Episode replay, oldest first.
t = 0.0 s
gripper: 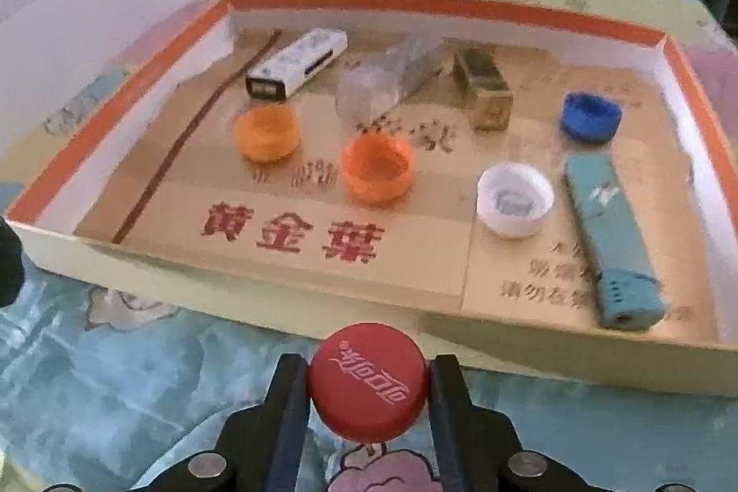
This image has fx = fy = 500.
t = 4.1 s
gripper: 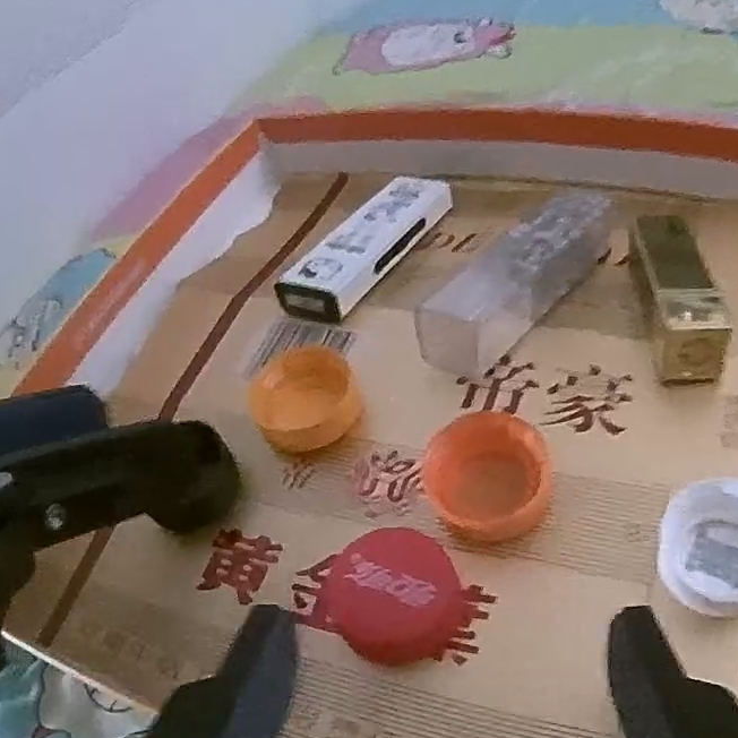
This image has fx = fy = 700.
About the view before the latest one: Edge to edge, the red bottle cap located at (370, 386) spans 0.029 m.
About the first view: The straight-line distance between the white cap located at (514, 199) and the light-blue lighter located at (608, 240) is 0.041 m.
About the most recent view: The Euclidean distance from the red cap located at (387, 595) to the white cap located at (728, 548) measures 0.076 m.
